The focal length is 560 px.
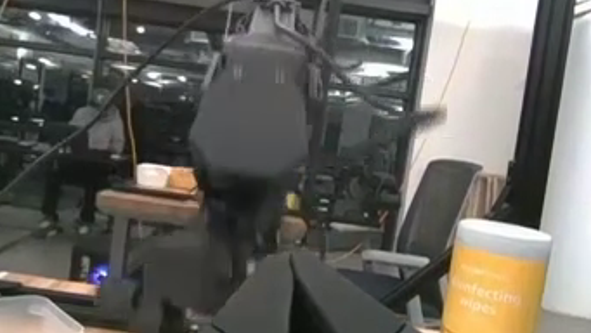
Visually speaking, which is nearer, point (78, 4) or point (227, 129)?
point (227, 129)

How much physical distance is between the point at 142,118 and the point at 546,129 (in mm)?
3216

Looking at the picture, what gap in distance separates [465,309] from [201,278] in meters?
0.47

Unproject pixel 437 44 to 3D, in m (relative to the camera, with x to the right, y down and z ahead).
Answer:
(0.970, -0.843, 4.003)

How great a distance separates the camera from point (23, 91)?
156.97 inches

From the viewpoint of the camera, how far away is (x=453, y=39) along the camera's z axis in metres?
4.00

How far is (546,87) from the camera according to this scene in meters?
0.81

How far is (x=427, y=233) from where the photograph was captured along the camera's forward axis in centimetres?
235.1

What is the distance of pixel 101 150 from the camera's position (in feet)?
11.69

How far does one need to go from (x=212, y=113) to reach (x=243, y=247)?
0.238 ft

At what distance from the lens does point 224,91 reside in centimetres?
29.7

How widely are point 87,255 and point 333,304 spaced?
252.4 cm

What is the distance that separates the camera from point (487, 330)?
665 mm

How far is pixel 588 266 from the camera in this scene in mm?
3759

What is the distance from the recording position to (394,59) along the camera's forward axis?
13.360 feet

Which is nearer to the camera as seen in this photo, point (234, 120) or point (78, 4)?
point (234, 120)

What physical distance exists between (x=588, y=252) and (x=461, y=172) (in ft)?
6.22

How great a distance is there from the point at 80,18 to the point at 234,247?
4161mm

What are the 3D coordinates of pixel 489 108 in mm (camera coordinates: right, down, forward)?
(1314, -395, 3978)

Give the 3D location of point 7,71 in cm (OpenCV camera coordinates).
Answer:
(-213.6, -70.3, 398.6)
